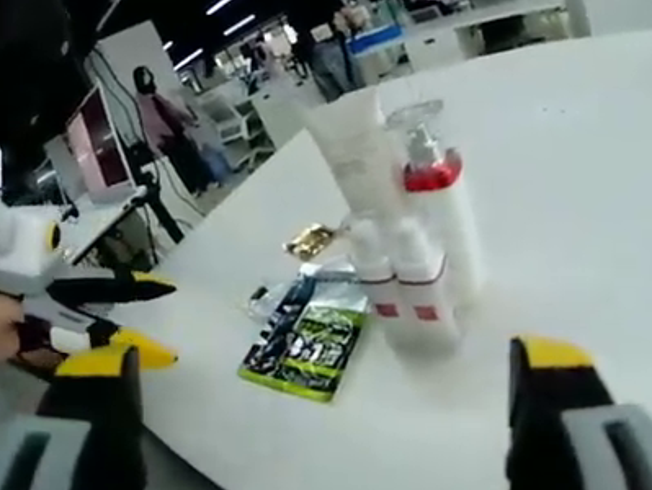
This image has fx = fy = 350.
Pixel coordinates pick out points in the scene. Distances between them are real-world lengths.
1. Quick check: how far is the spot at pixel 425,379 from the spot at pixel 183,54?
~564.0 cm
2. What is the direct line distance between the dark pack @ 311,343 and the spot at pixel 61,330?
~21.4 cm
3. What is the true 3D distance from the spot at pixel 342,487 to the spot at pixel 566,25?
~330.5 cm
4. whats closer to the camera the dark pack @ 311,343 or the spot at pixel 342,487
the spot at pixel 342,487
